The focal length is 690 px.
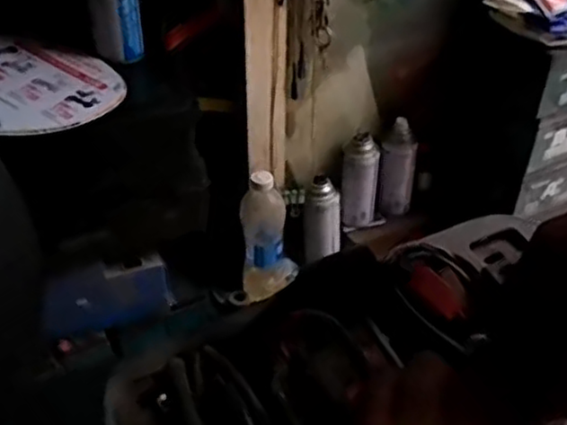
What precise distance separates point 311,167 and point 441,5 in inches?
12.20

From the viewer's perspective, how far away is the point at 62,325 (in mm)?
960

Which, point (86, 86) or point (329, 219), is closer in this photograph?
point (86, 86)

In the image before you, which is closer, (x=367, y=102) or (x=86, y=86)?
(x=86, y=86)

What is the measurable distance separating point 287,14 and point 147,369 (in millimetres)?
629

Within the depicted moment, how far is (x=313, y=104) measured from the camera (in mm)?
1017

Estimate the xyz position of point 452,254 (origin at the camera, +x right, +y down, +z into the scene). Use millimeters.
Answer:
(104, 26, 430)

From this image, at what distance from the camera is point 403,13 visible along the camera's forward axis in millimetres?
1058

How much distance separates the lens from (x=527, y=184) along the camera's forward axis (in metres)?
1.09

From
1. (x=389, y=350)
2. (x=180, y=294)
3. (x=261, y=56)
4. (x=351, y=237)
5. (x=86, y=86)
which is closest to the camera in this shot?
(x=389, y=350)

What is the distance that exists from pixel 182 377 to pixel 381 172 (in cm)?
78.8

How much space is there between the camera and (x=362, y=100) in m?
1.08

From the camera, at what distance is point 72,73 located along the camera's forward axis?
0.86 m

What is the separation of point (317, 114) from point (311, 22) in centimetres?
15.3

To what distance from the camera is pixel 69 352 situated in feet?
3.13

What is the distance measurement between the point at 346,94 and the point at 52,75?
1.393 feet

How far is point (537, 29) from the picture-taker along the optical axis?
37.57 inches

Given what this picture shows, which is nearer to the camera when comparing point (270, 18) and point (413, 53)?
point (270, 18)

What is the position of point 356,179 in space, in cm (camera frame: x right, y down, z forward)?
(11.5, -5.2, 110.3)

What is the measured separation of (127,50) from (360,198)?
44.3 centimetres

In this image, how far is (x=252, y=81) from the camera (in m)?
0.95

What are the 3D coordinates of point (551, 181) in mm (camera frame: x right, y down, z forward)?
(423, -48, 1113)

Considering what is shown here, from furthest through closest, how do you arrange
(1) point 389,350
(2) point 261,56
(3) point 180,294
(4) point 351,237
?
1. (4) point 351,237
2. (3) point 180,294
3. (2) point 261,56
4. (1) point 389,350
